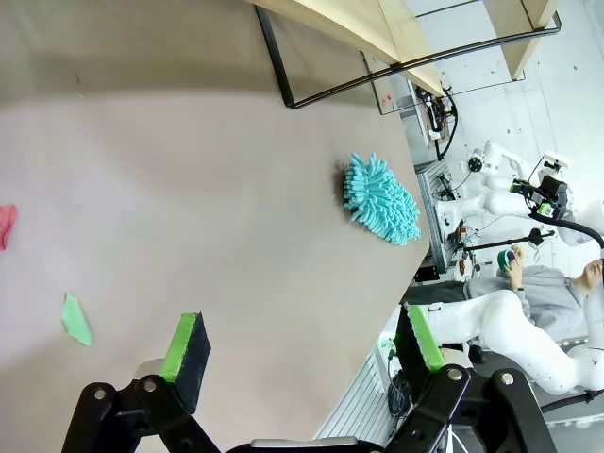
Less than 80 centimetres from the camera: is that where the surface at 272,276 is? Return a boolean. True
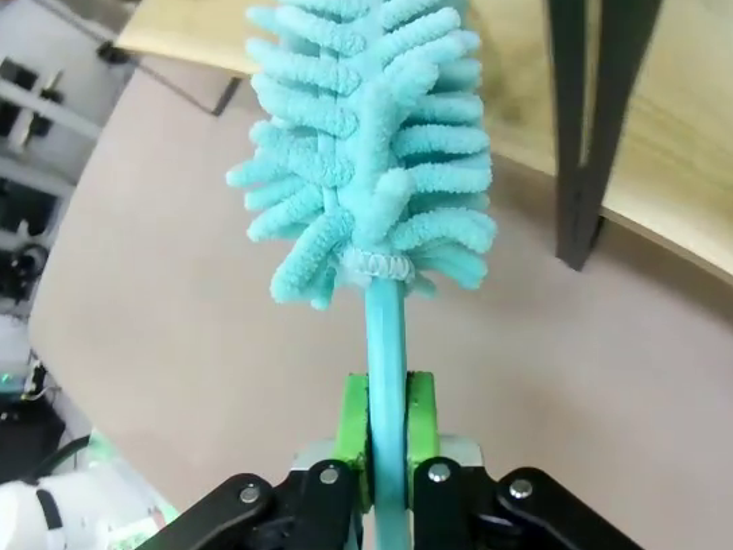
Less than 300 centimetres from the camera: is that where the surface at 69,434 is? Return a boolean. True
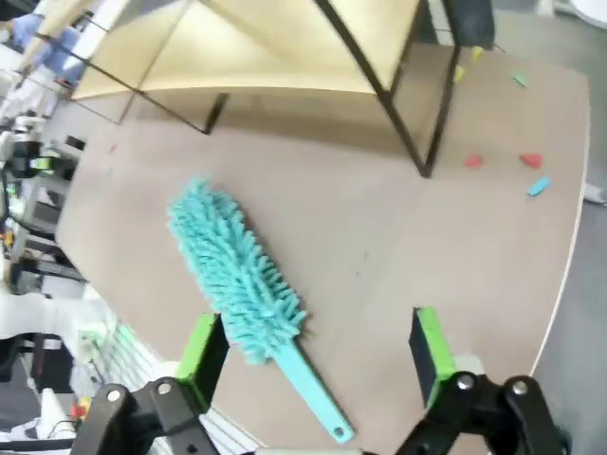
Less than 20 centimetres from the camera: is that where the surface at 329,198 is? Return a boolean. False
